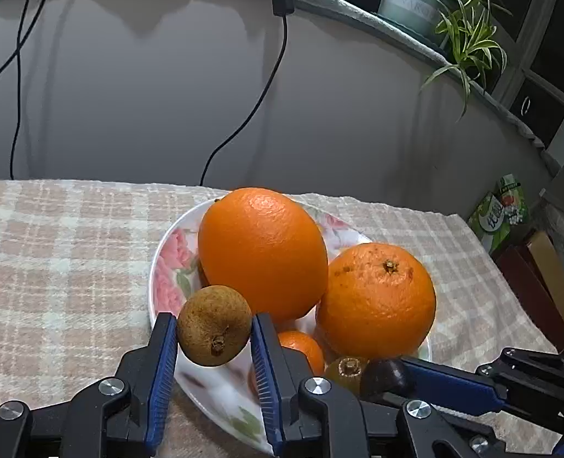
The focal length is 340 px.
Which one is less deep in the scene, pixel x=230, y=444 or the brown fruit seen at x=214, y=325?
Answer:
the brown fruit seen at x=214, y=325
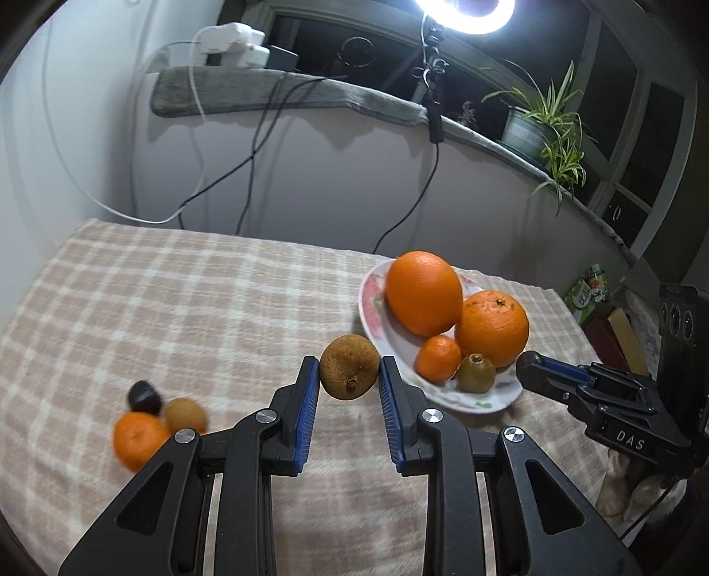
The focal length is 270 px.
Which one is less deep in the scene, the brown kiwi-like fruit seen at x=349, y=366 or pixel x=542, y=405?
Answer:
the brown kiwi-like fruit seen at x=349, y=366
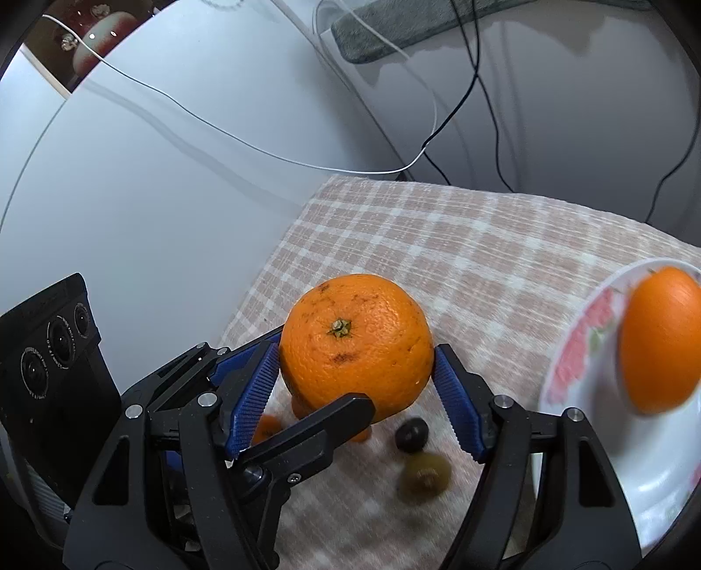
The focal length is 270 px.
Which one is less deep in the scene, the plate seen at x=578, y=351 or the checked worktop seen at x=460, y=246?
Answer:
the plate
